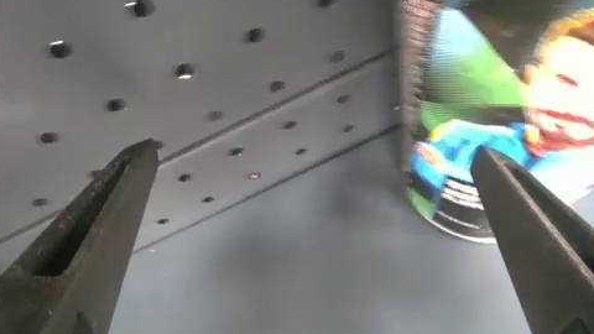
Q: What's the distance from my viewpoint to the surface at x=588, y=333?
1) 8 centimeters 2) 4 centimeters
A: 1
Q: What's the range from the camera to the surface at x=161, y=319?
1) 11 centimeters 2) 19 centimeters
A: 2
Q: Could you check if the surface at x=412, y=220 is closer to the camera than 10 centimeters?
1) Yes 2) No
A: 2
Q: Estimate the distance between the camera and the surface at x=243, y=136.
1) 17 centimeters 2) 9 centimeters 3) 5 centimeters
A: 1
Q: Depth estimate for the surface at x=82, y=257, please.
1) 8 centimeters 2) 15 centimeters
A: 1
